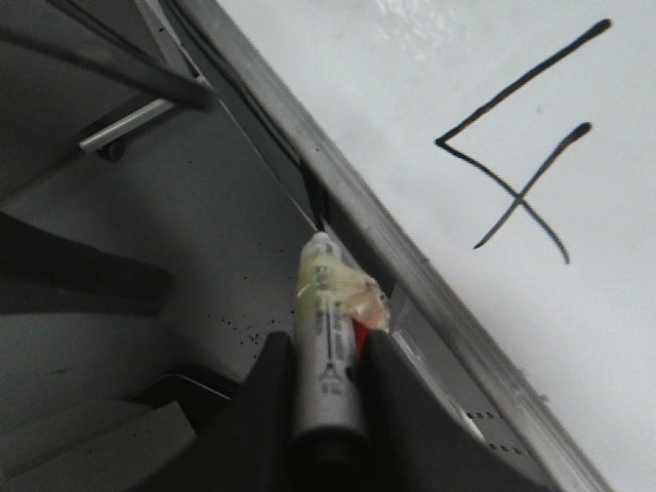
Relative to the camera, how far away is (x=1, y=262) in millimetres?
119

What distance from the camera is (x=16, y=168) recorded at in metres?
1.23

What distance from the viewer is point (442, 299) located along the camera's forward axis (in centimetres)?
24.1

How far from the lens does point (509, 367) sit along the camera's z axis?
0.745 ft

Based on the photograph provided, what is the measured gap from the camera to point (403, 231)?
0.25m

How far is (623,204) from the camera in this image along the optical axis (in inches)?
7.60

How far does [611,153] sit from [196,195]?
1149 millimetres

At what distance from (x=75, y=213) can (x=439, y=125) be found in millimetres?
1224

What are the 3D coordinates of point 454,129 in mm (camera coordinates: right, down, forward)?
(56, -48, 228)

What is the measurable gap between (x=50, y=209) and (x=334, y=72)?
1212mm

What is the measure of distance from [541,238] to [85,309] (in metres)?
0.17

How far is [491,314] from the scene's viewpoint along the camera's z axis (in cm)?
23.0

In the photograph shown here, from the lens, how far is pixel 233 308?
3.811ft

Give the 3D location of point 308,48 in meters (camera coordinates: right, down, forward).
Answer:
(-0.013, -0.100, 0.270)

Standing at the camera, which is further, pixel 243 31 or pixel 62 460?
pixel 62 460

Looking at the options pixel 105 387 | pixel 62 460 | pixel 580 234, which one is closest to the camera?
pixel 580 234

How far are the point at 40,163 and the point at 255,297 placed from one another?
0.64 meters

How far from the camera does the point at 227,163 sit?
1269 mm

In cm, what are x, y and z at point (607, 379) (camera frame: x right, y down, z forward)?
(11.1, 5.8, 20.5)

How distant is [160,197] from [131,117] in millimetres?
201

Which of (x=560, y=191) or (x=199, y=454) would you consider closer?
(x=199, y=454)

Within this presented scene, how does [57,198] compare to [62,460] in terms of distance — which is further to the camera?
[57,198]

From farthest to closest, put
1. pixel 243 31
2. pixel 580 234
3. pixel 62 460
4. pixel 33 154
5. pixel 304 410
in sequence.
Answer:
pixel 33 154 > pixel 62 460 > pixel 243 31 > pixel 580 234 > pixel 304 410
